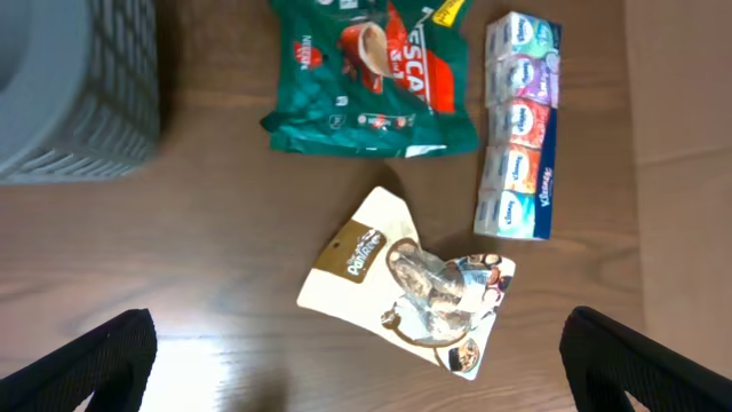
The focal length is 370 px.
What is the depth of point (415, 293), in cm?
42.5
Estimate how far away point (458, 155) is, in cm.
46.8
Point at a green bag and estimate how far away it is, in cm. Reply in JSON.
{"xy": [372, 87], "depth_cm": 36.2}
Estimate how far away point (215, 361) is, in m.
0.396
